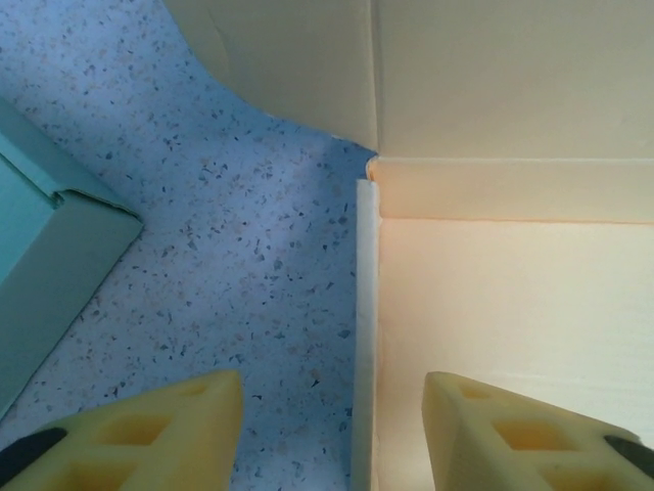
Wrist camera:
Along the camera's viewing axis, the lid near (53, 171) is 5.0 inches out.
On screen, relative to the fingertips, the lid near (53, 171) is higher.
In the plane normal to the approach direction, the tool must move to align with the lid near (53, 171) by 3.6 inches left and 1.4 inches up.
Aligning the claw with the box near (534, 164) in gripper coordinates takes 2.0 inches right and 1.8 inches up.
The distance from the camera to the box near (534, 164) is 3.9 inches.
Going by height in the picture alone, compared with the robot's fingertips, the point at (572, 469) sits lower.
